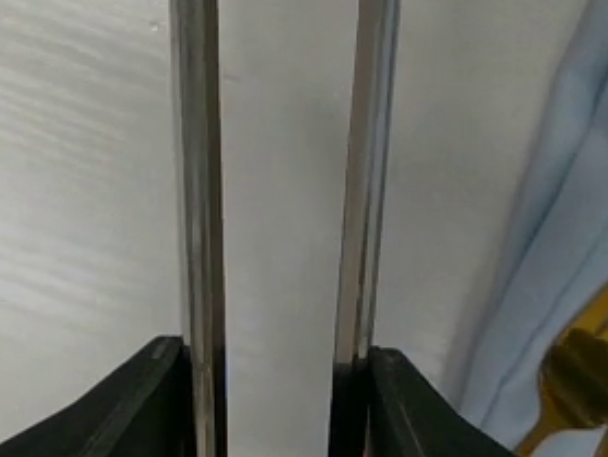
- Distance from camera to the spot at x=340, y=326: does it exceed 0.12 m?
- yes
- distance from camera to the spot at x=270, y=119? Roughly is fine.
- 0.20 m
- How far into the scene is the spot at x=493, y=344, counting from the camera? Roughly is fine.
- 0.21 m
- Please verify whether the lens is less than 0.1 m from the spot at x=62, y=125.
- no
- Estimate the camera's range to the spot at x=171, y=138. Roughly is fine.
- 0.20 m
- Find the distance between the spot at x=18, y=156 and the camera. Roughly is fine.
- 0.20 m
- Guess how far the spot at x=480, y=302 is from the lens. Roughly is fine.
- 0.22 m
